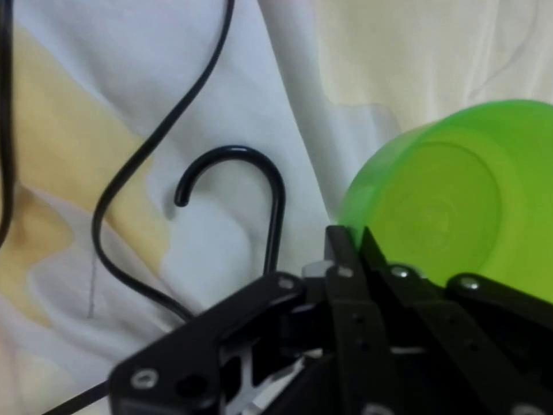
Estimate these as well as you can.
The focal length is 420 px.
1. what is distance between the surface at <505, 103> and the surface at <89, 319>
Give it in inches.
Best guess: 7.8 inches.
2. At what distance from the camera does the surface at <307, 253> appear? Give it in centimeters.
Roughly 24.4 centimeters.
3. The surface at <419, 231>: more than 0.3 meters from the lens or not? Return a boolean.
false
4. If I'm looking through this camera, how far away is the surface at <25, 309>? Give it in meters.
Approximately 0.187 meters.
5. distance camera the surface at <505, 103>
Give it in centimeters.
Maybe 15.4 centimeters.
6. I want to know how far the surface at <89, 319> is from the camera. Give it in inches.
Maybe 7.8 inches.
